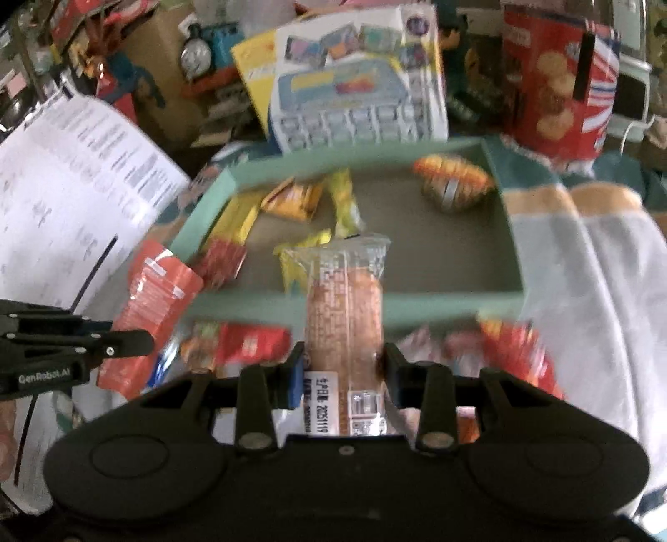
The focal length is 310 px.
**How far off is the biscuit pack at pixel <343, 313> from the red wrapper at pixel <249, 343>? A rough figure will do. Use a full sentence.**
In the real scene, the red wrapper at pixel <249, 343> and the biscuit pack at pixel <343, 313> are separated by 7 inches, point to point.

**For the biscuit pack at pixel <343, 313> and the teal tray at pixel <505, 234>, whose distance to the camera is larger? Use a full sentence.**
Between the biscuit pack at pixel <343, 313> and the teal tray at pixel <505, 234>, the more distant from the lens is the teal tray.

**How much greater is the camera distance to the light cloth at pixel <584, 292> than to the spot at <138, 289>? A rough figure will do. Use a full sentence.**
The camera's distance to the light cloth at pixel <584, 292> is greater than its distance to the spot at <138, 289> by 2 inches.

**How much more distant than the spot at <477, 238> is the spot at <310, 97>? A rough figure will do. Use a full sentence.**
The extra depth of the spot at <310, 97> over the spot at <477, 238> is 5 inches.

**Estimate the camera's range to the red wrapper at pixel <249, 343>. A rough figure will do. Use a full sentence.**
The range from the camera to the red wrapper at pixel <249, 343> is 11 inches.

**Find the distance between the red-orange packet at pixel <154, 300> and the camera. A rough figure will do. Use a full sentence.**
The distance from the camera to the red-orange packet at pixel <154, 300> is 8 inches.

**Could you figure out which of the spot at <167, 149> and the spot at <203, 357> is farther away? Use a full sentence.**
Checking the spot at <167, 149> against the spot at <203, 357>, the farther from the camera turns out to be the spot at <167, 149>.

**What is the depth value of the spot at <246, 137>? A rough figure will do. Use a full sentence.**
The spot at <246, 137> is at a depth of 25 inches.

